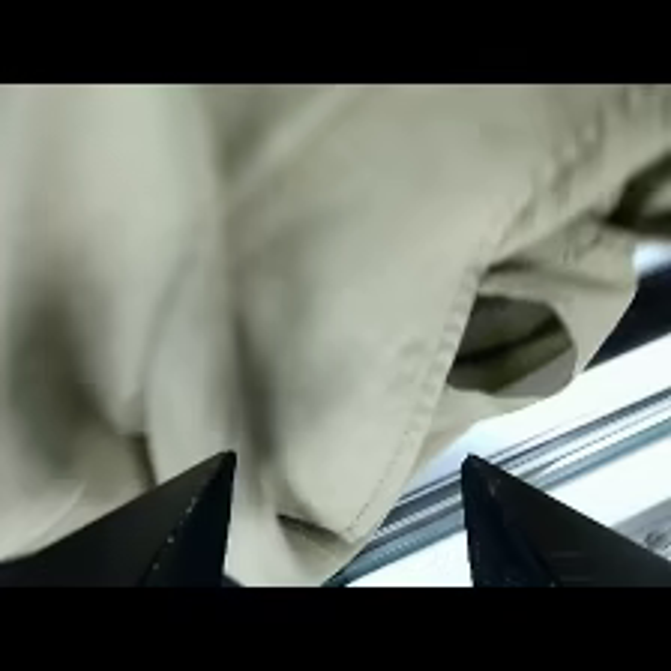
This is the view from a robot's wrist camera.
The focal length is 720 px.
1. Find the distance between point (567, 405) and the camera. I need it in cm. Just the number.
29.8
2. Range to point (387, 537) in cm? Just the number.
30.0
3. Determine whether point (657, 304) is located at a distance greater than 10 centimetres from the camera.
Yes
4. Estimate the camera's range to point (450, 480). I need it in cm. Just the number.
30.0
